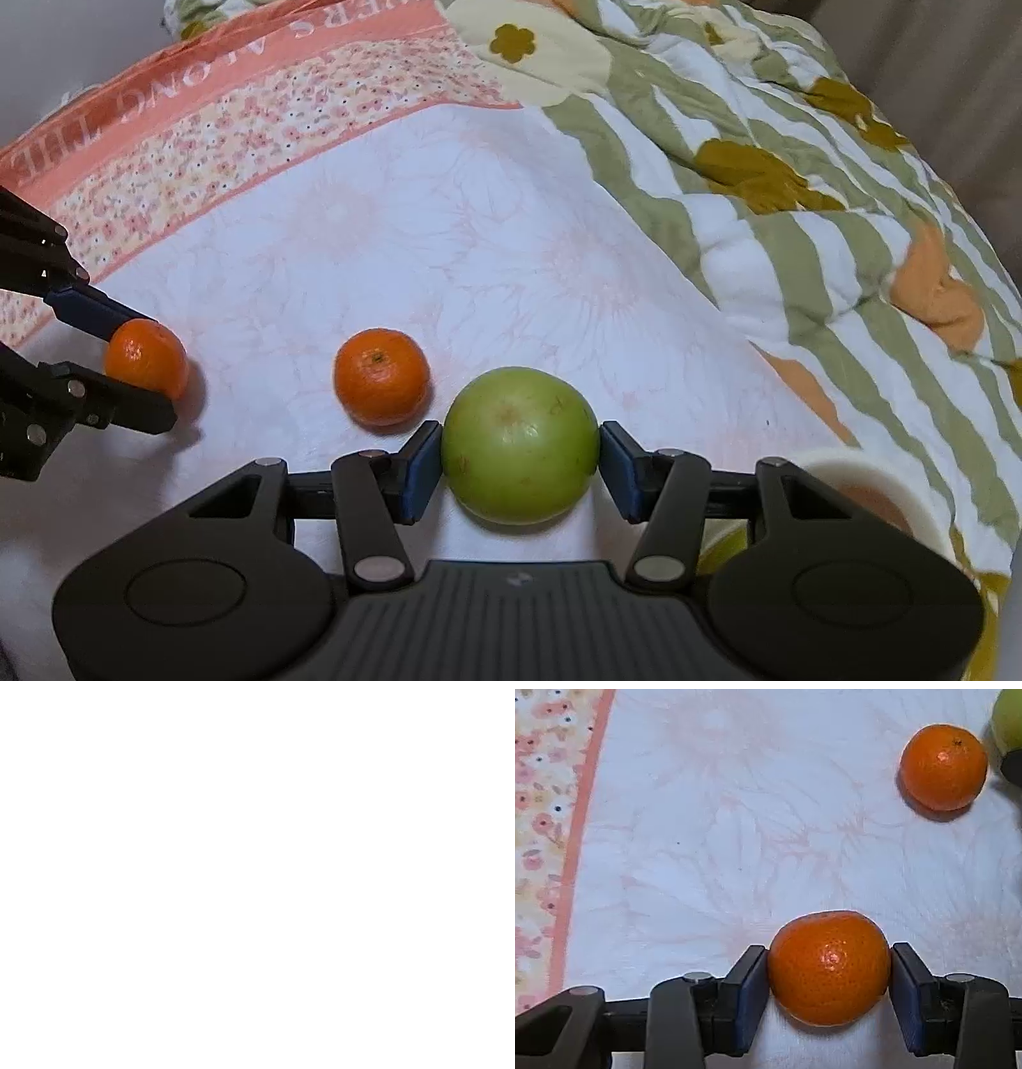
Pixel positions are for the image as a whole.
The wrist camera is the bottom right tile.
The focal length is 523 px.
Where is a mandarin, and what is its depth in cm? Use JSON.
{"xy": [829, 967], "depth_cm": 13.6}
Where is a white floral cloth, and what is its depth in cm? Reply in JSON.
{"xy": [761, 744], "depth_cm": 21.8}
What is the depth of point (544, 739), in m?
0.197
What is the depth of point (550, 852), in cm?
17.8
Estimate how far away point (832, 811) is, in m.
0.211
